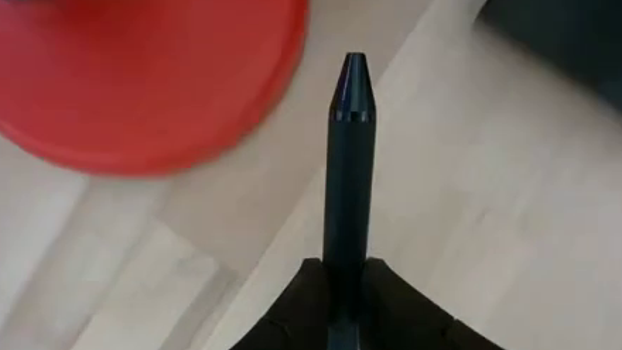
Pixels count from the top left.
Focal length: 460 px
**Say which is more distant from the camera: the spot at pixel [250, 208] or the pen at [348, 210]. Answer in a sentence.**
The more distant is the spot at pixel [250, 208].

**camera to the spot at pixel [82, 19] longer than camera to the spot at pixel [549, 31]?**
No

**What's the as-the-crow-flies distance from the spot at pixel [250, 208] to the spot at pixel [549, 31]? Tell me briefly.**
Roughly 0.138 m.

**Is the spot at pixel [132, 147] at a shallower depth than the spot at pixel [259, 323]?**
No

**what is the distance from camera to the spot at pixel [96, 68] minus the distance to the spot at pixel [349, 147]
Answer in a sentence.**
The spot at pixel [96, 68] is 0.070 m farther back.

